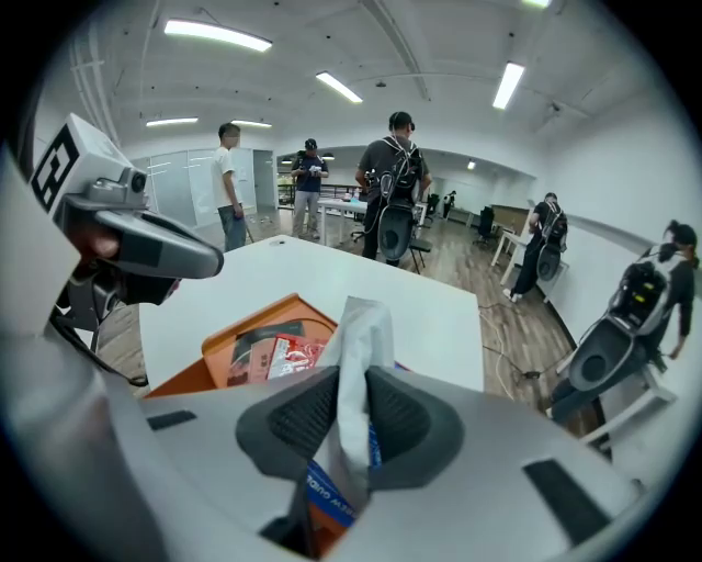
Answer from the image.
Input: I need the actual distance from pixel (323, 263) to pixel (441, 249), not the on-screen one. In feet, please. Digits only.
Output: 10.9
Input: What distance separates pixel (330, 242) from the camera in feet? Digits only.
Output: 9.4
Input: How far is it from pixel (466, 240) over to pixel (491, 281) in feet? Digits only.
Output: 8.0
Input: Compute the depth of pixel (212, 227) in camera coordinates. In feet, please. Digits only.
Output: 11.7
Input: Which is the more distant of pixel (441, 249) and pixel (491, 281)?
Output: pixel (441, 249)
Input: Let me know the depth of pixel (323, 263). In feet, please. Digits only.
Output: 1.6
